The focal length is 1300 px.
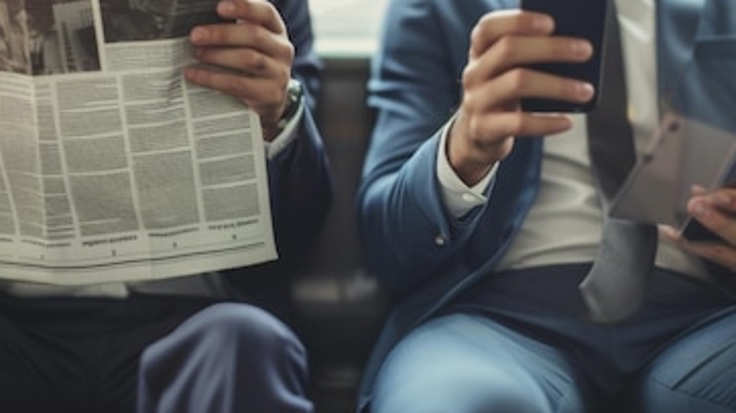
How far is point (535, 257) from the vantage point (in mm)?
1682

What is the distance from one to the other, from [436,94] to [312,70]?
208mm

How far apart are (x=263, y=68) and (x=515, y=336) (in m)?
0.45

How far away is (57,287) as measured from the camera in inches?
65.2

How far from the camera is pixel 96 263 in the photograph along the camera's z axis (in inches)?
58.4

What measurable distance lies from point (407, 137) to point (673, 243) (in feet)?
1.21

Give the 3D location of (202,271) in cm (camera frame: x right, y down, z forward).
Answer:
(-19, 7, 149)

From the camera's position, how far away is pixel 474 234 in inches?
65.9

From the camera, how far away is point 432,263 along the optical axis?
1.61m

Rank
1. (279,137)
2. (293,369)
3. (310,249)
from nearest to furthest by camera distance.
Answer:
1. (293,369)
2. (279,137)
3. (310,249)

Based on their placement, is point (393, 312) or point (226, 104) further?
point (393, 312)

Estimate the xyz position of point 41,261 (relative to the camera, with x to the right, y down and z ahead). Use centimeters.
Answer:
(-37, 6, 148)

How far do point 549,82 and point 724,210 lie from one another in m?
0.25

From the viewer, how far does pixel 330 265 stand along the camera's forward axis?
6.66ft

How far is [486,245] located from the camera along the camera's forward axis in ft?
5.50

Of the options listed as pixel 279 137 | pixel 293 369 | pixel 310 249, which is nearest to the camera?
pixel 293 369

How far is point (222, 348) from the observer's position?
1.28 meters

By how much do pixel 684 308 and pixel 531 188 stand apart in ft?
0.80

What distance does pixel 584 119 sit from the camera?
1.71m

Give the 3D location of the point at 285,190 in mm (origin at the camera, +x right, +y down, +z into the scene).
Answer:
(-103, -20, 1620)

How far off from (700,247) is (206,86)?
59 cm

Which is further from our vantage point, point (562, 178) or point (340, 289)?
point (340, 289)

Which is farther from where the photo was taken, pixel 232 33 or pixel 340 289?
pixel 340 289
